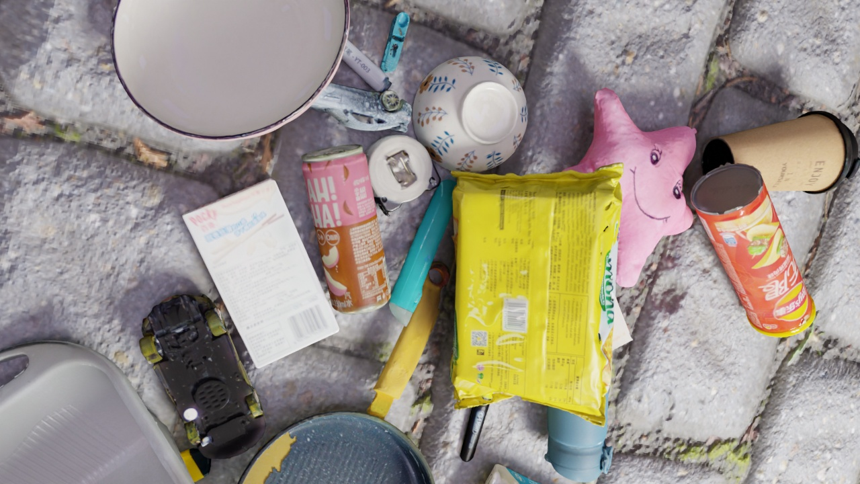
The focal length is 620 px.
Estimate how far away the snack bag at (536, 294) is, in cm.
57.6
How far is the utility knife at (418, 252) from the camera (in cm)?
60.1
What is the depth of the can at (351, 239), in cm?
55.9
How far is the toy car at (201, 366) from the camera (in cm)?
55.5
